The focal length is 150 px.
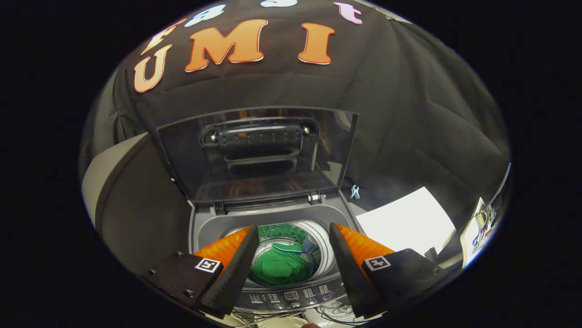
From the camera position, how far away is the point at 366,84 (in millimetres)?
639

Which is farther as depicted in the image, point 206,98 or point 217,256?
point 206,98

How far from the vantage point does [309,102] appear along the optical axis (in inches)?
27.45

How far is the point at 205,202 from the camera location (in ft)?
1.02

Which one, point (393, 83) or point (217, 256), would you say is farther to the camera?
point (393, 83)

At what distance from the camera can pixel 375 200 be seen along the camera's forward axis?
3.899ft

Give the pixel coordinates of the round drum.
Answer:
(325, 248)

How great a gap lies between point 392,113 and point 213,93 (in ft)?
3.49

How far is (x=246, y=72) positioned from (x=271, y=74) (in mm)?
124

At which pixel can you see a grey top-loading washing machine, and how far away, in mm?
(207, 228), 279 mm

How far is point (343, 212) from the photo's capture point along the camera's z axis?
344mm

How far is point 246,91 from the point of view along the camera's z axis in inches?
22.89

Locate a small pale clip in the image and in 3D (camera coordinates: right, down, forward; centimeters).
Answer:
[354,192], at (56.3, 27.4, 128.2)

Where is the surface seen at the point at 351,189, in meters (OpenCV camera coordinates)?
(0.528, 0.238, 1.285)

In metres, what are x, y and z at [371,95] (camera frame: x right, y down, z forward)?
(0.457, -0.490, 0.690)

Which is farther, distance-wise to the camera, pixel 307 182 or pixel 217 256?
pixel 307 182

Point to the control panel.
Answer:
(291, 298)

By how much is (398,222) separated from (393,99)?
824 millimetres

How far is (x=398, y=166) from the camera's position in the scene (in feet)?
3.00

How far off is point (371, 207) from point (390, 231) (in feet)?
3.24

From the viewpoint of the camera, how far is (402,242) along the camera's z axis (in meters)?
0.33
